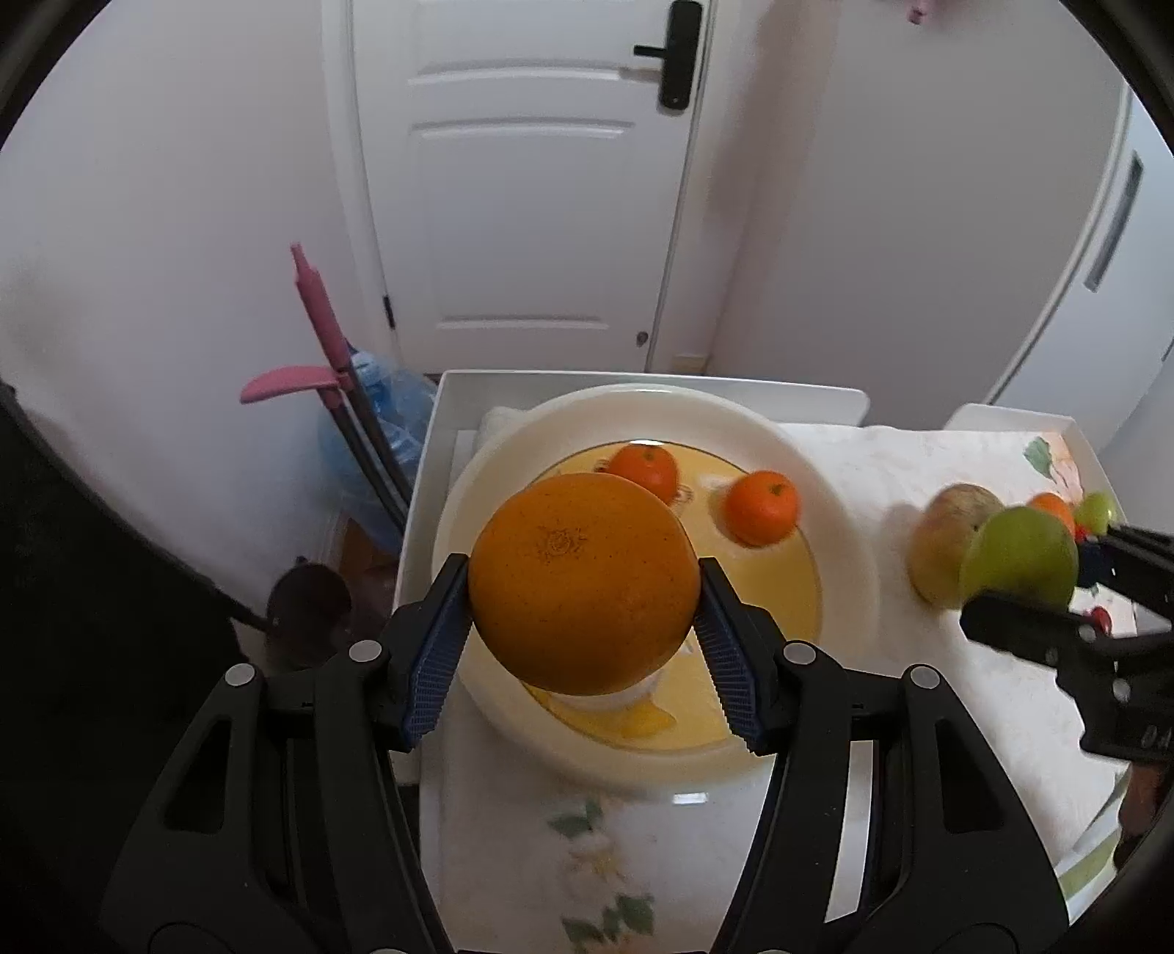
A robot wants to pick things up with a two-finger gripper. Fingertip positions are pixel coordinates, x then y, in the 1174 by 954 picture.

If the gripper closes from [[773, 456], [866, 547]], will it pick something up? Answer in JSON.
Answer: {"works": false, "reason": "misses"}

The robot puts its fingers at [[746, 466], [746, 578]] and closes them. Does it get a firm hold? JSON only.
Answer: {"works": true}

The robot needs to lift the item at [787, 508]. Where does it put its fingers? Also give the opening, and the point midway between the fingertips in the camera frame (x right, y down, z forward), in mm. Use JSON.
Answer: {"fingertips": [[705, 467], [806, 569]], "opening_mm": 76, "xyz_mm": [87, 35, 216]}

